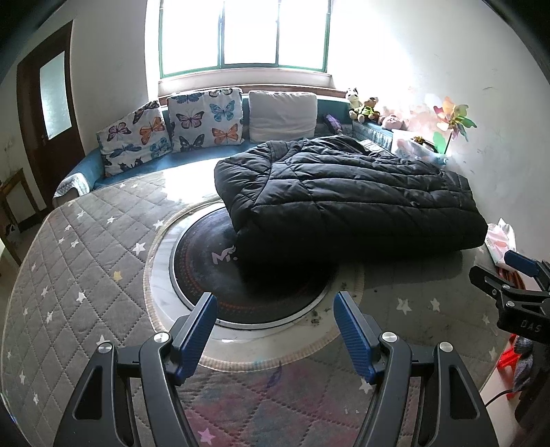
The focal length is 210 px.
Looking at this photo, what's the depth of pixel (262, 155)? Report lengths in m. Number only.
0.350
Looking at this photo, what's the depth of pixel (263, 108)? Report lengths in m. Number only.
1.567
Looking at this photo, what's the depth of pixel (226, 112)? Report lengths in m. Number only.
1.496
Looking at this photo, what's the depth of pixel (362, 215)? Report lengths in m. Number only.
0.256
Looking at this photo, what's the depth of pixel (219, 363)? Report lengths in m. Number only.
0.194
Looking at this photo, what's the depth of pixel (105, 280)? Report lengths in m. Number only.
0.252
